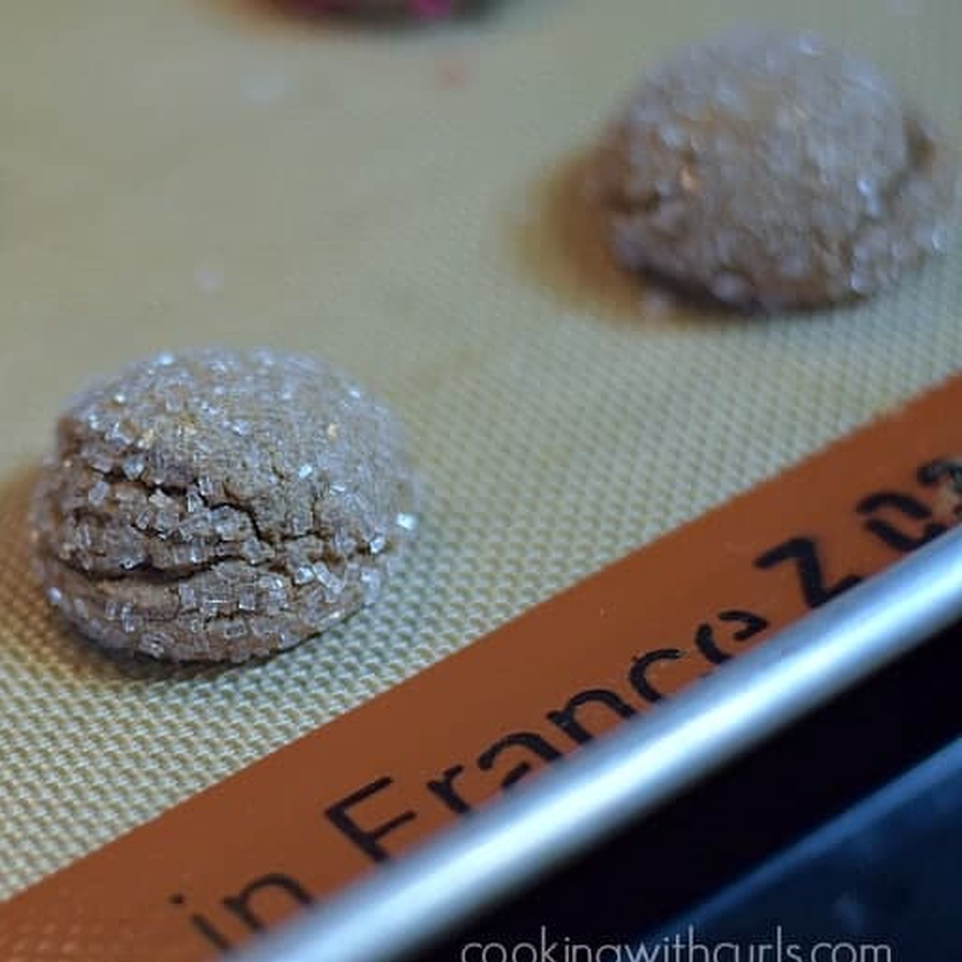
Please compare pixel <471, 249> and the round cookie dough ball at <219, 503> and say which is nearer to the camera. the round cookie dough ball at <219, 503>
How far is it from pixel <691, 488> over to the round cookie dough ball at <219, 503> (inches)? roughly 2.1 in
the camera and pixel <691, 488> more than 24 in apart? no
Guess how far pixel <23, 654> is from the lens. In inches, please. roughly 9.8 in
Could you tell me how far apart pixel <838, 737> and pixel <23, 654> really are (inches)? roughly 3.1 in
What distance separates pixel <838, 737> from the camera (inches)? roughly 9.0 in
